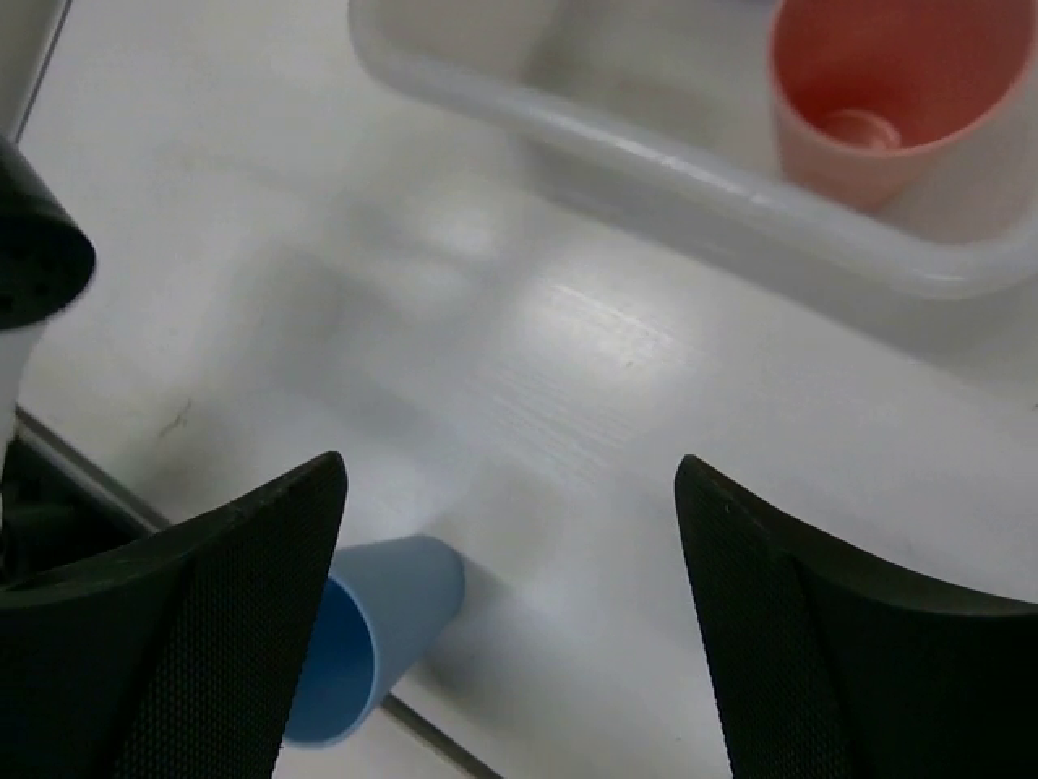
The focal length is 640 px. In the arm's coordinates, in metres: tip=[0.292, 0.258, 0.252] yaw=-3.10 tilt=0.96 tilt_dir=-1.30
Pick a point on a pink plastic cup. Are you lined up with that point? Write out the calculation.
Pink plastic cup: at (881, 81)
Going straight down, the gripper lands at: (653, 439)
Error right in the image ≈ 0.117 m
Error up in the image ≈ 0.173 m
Image right, in the arm's axes = (cos(yaw), sin(yaw)) = (cos(-3.10), sin(-3.10)) = (-0.999, -0.042)
Image up, in the arm's axes = (-sin(yaw), cos(yaw)) = (0.042, -0.999)
Move = error right × image right + error up × image up = 0.117 × (-0.999, -0.042) + 0.173 × (0.042, -0.999) = (-0.110, -0.178) m
New position = tip + move = (0.292, 0.258) + (-0.110, -0.178) = (0.182, 0.080) m
Distance to move = √((-0.110)² + (-0.178)²) = 0.209 m
Lined up (within 0.02 m)? 0.209 ≥ 0.02, so no
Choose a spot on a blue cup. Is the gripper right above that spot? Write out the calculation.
Blue cup: at (394, 593)
Going straight down, the gripper lands at: (653, 439)
Error right in the image ≈ -0.112 m
Error up in the image ≈ -0.074 m
Image right, in the arm's axes = (cos(yaw), sin(yaw)) = (cos(-3.10), sin(-3.10)) = (-0.999, -0.042)
Image up, in the arm's axes = (-sin(yaw), cos(yaw)) = (0.042, -0.999)
Move = error right × image right + error up × image up = -0.112 × (-0.999, -0.042) + (-0.074) × (0.042, -0.999) = (0.109, 0.079) m
New position = tip + move = (0.292, 0.258) + (0.109, 0.079) = (0.401, 0.337) m
Distance to move = √(0.109² + 0.079²) = 0.135 m
Lined up (within 0.02 m)? 0.135 ≥ 0.02, so no
